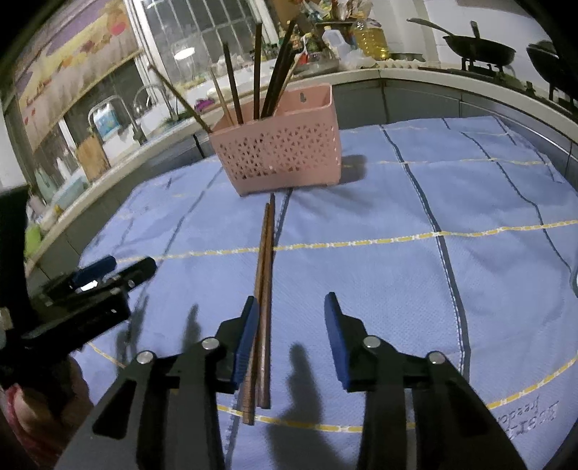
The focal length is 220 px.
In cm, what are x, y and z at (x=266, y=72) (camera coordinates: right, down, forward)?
(-13.2, -94.3, 92.3)

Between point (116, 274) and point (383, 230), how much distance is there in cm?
23.4

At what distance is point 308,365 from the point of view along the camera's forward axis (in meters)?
0.142

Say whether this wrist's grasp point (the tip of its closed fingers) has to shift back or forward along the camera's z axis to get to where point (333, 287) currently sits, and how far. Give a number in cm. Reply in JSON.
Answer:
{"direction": "forward", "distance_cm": 4.9}

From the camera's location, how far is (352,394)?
0.395ft

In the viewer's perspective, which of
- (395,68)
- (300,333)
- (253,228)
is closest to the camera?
(300,333)

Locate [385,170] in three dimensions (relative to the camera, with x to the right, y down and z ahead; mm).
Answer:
(126, -102, 267)

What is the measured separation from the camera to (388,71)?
0.582 metres

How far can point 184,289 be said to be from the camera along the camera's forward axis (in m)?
0.218

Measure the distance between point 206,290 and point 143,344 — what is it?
0.098 meters

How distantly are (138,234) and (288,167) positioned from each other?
0.290m

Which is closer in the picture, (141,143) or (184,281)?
(184,281)

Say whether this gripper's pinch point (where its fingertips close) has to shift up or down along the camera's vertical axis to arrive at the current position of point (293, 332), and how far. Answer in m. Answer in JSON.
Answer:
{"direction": "down", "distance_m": 0.028}

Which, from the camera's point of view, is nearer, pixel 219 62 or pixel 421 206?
pixel 421 206

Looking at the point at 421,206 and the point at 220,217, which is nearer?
the point at 421,206

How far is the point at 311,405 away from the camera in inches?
4.83

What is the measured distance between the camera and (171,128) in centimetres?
60.1

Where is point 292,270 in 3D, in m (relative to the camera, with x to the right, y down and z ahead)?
(0.001, 0.021, 0.201)

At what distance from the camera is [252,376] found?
0.468 feet

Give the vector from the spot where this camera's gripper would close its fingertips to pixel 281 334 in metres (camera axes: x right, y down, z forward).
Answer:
(-0.008, 0.031, 0.035)

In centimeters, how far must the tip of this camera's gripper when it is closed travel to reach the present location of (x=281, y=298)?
5.7

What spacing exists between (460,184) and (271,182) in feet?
0.816

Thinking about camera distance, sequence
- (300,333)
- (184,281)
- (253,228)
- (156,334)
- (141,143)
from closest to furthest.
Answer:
(300,333), (156,334), (184,281), (253,228), (141,143)

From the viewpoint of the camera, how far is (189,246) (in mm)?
267

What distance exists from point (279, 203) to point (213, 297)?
0.455 ft

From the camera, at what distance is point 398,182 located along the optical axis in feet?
0.792
